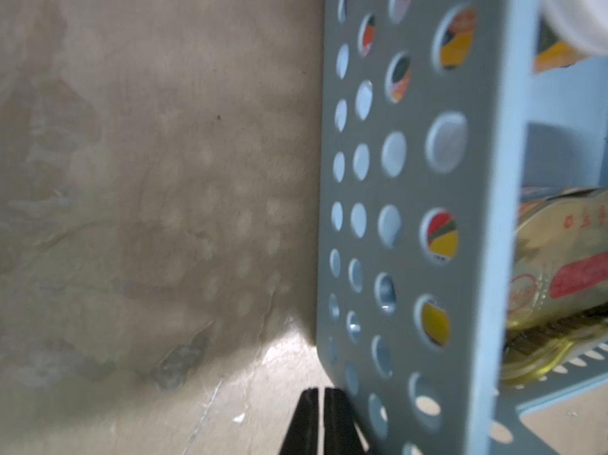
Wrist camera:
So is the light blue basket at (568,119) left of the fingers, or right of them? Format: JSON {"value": "right"}
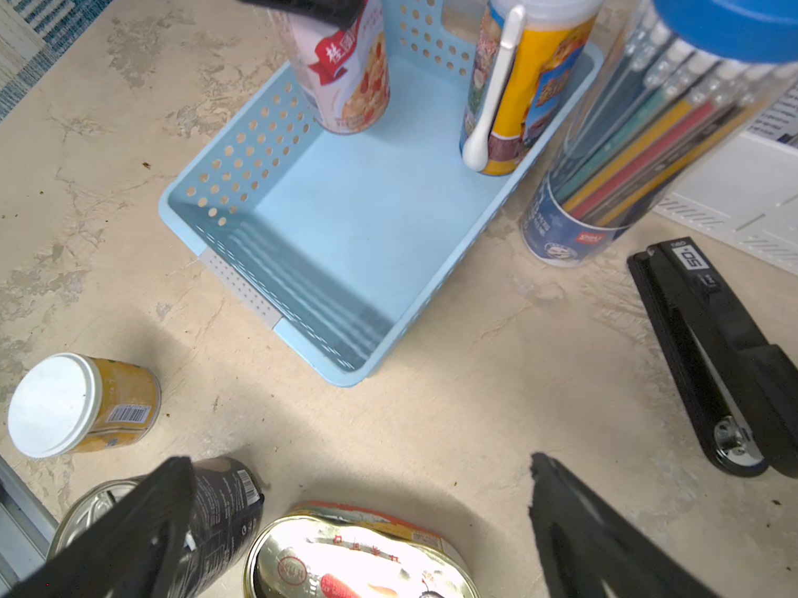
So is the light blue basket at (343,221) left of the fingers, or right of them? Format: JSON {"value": "left"}
